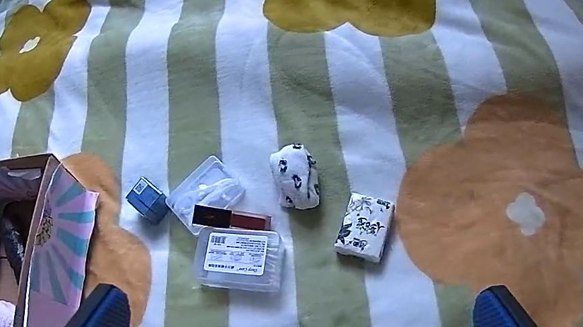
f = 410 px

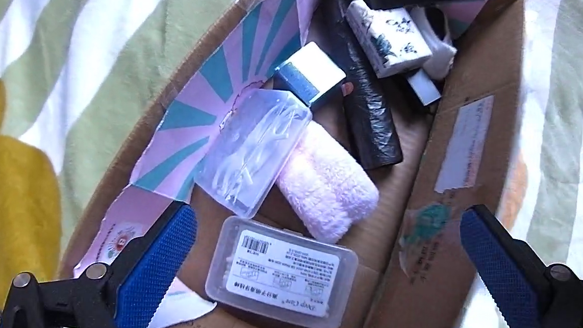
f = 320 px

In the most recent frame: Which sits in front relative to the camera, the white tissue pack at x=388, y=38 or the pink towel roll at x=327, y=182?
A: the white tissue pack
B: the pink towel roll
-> B
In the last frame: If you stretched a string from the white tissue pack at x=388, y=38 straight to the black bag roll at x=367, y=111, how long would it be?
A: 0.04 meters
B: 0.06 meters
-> B
